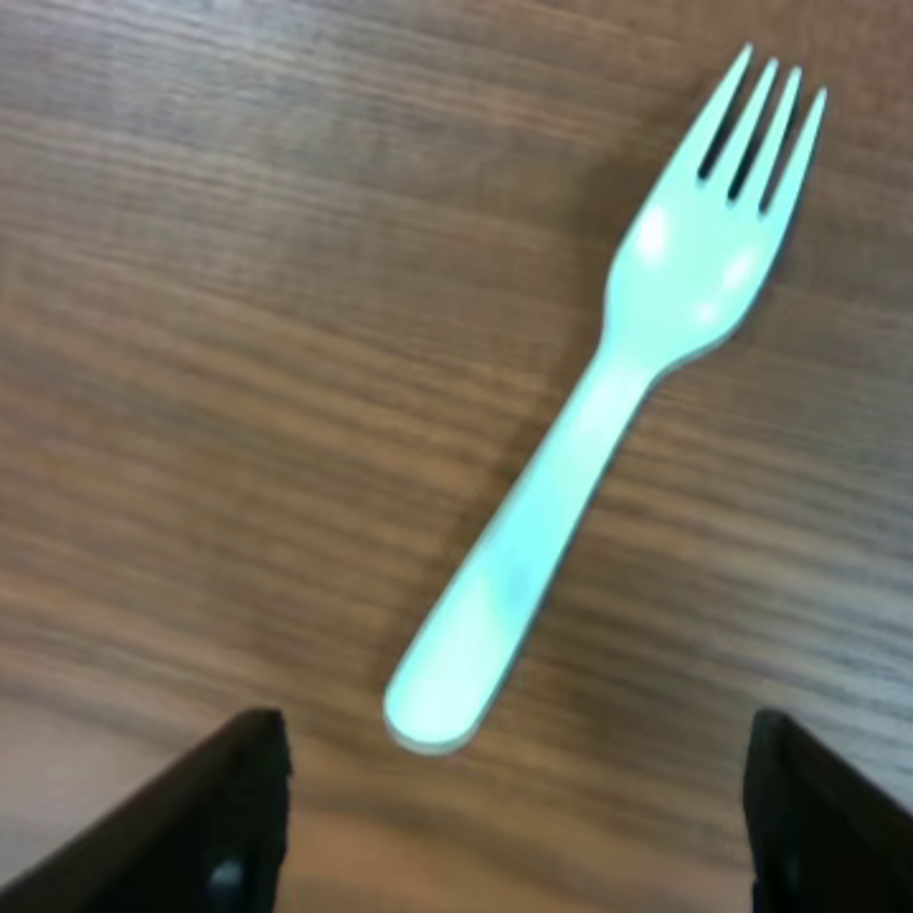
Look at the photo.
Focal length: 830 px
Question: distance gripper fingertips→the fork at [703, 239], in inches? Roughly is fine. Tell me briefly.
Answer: Right now, the fork at [703, 239] is 4 inches from the gripper tips.

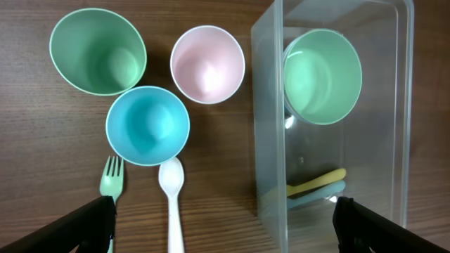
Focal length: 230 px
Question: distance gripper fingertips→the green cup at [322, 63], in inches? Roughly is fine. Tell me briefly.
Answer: Right now, the green cup at [322, 63] is 12 inches from the gripper tips.

